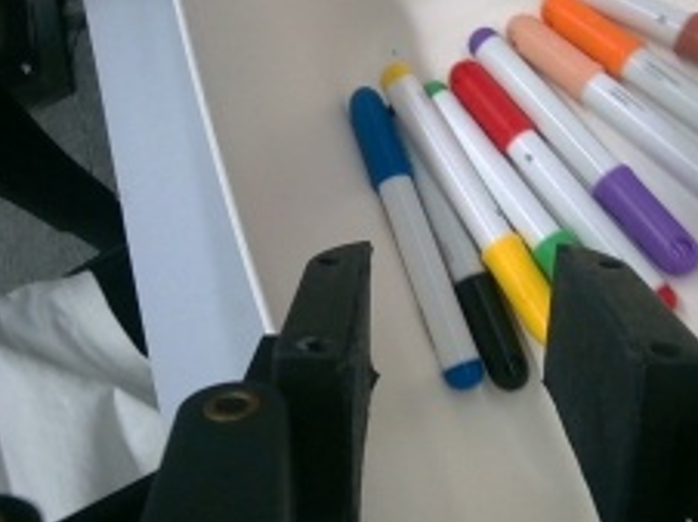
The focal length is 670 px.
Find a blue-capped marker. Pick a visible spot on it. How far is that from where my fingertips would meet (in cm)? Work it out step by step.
Where the fingertips would meet: pixel (447, 286), depth ≈ 11.2 cm
Blue-capped marker: pixel (369, 115), depth ≈ 27.5 cm
Ahead = object depth - fingertip depth = 27.5 - 11.2 = 16.3 cm
Right of the fingertips ≈ -1.9 cm
Down from the fingertips ≈ -6.0 cm
Straight-line distance = √(ahead² + right² + down²) = √(16.3² + (-1.9)² + (-6.0)²) = 17.5 cm
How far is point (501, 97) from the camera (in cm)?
27.6
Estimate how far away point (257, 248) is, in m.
0.149
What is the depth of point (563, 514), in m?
0.239
